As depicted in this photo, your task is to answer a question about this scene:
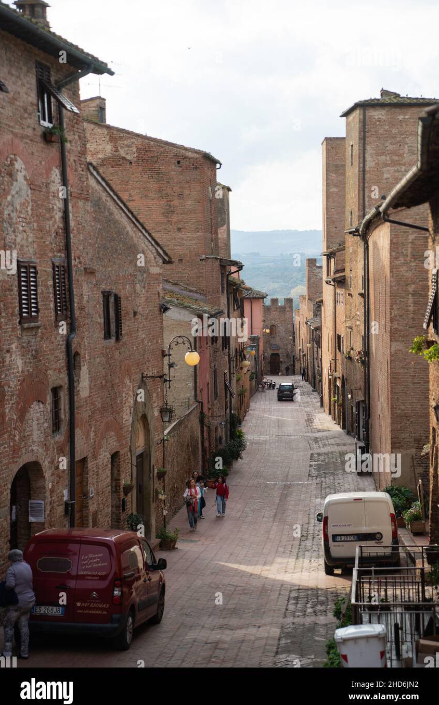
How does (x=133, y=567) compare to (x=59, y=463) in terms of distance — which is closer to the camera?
(x=133, y=567)

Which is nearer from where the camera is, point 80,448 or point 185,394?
point 80,448

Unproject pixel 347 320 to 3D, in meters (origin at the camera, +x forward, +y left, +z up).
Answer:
(39.81, -5.84, 1.46)

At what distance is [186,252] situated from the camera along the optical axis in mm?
33844

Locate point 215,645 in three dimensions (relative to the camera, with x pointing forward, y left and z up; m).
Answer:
(12.94, 0.06, -4.33)

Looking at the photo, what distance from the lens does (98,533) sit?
12250mm

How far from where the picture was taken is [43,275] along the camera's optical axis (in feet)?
50.0

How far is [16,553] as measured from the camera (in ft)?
36.9

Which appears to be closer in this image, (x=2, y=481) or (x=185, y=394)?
(x=2, y=481)

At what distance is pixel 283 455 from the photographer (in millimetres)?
38875

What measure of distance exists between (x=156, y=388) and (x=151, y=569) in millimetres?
9934

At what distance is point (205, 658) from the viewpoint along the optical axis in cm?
1215

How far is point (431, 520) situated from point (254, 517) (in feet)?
33.8

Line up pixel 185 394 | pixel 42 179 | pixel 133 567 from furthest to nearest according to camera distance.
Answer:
pixel 185 394 > pixel 42 179 > pixel 133 567

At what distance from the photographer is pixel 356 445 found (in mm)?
35844

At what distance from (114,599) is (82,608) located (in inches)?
17.5

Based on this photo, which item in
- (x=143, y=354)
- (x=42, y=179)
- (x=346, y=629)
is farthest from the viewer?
(x=143, y=354)

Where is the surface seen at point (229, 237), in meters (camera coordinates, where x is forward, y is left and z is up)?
(53.06, -0.58, 7.00)

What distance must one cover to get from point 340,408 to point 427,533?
25.0 m

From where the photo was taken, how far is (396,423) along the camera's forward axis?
79.1 feet

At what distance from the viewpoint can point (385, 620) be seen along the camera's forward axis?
11219 mm

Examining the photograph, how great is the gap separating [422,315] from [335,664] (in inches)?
542

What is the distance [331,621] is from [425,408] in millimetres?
10520
